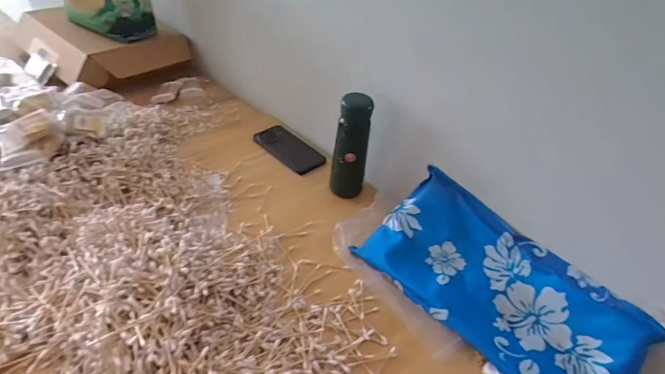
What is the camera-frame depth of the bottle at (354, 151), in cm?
70.1
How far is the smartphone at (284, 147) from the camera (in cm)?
83.6
